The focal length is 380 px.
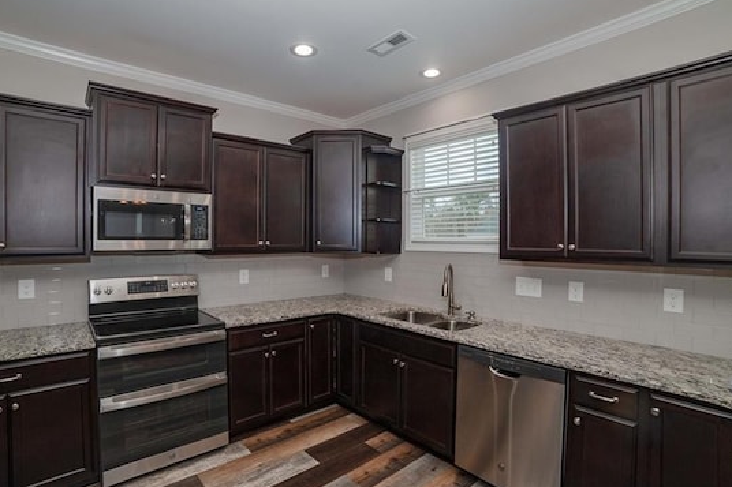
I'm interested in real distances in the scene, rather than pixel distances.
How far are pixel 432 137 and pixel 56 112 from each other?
2.81 meters

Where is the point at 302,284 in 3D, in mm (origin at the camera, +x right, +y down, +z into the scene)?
(-683, 434, 4008)

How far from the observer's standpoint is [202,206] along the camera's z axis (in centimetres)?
283

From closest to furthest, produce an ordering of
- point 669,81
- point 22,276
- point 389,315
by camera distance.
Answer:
point 669,81
point 22,276
point 389,315

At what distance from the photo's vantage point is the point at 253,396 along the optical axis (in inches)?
115

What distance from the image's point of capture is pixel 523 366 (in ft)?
7.27

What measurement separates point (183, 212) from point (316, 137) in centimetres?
140

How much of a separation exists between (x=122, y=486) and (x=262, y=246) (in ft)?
6.16

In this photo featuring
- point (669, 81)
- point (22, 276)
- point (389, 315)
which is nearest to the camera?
point (669, 81)

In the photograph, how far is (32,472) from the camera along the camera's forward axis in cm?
204

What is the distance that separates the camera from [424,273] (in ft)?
11.6

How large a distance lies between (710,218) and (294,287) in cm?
319

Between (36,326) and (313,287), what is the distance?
233 cm

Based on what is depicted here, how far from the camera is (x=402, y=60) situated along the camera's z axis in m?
2.84

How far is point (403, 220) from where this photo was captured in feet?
12.3

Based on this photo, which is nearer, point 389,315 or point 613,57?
point 613,57

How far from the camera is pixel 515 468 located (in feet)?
7.44

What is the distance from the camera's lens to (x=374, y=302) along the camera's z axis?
151 inches

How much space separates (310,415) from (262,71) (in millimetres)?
2915

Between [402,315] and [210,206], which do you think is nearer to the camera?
[210,206]

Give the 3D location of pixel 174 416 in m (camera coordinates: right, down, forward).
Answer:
(-1.28, 1.15, 2.48)

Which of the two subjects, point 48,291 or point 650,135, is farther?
point 48,291

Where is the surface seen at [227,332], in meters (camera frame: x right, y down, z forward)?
(-1.03, 0.66, 2.77)
